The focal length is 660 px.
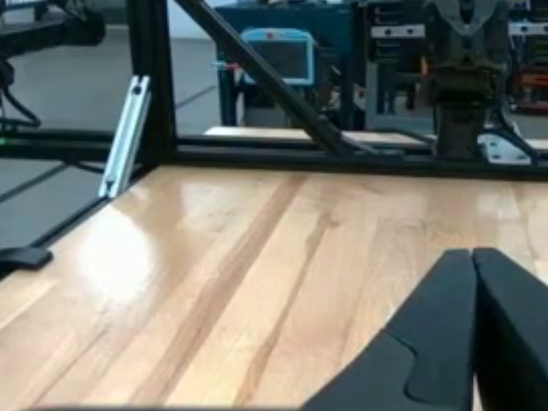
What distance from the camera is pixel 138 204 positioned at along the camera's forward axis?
68.9cm

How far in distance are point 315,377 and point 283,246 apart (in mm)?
190

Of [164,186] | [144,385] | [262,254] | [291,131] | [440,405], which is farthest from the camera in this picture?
[291,131]

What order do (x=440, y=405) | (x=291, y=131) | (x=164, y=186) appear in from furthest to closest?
1. (x=291, y=131)
2. (x=164, y=186)
3. (x=440, y=405)

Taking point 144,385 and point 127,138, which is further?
point 127,138

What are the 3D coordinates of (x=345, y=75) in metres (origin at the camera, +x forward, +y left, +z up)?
(2.899, -0.324, 0.585)

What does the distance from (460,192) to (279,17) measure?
7.142ft

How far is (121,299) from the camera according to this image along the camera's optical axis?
0.511m

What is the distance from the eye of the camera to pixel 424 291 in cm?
8.6

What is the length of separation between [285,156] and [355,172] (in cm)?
8.4

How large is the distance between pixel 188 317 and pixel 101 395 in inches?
3.50

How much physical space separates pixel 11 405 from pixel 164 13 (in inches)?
19.25

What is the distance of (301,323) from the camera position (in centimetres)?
46.2

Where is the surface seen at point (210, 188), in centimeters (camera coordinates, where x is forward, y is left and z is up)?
(72.4, 6.4, 1.9)

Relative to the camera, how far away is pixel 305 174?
754 mm

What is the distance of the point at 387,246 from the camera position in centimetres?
56.7

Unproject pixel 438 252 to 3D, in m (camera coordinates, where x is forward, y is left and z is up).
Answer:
(0.548, -0.141, -0.041)

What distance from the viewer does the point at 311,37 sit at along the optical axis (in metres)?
2.609

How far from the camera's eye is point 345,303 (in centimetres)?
48.4

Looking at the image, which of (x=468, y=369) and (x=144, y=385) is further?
(x=144, y=385)

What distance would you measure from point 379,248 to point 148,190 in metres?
0.280

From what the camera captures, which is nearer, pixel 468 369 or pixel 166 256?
pixel 468 369

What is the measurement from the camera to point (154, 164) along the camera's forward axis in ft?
2.629
